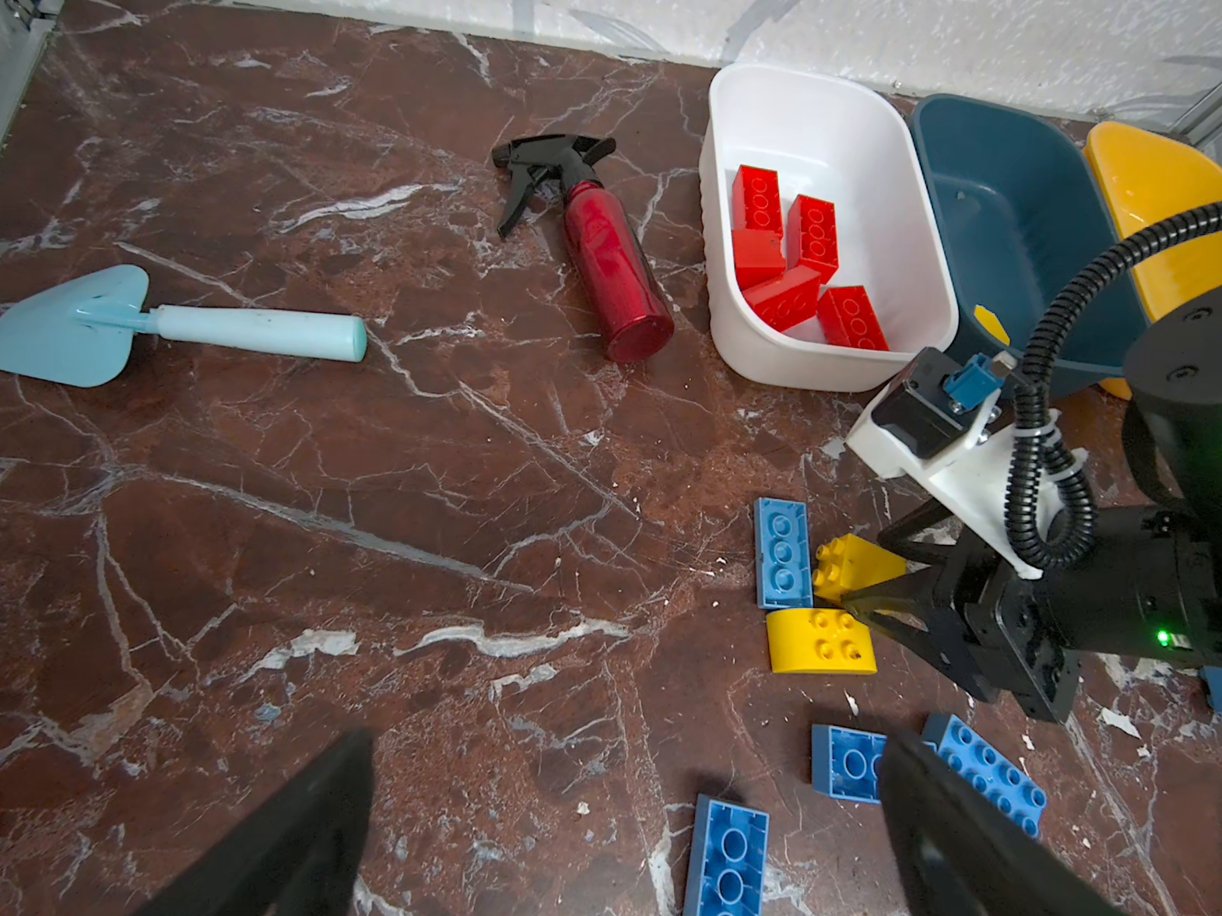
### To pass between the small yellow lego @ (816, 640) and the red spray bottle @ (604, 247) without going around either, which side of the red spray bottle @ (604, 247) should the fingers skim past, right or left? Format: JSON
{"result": "right"}

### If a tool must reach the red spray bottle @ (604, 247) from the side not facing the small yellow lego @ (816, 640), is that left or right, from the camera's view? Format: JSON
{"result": "left"}

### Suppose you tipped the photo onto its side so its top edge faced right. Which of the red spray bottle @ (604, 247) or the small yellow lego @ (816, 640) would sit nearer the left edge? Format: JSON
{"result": "the small yellow lego"}

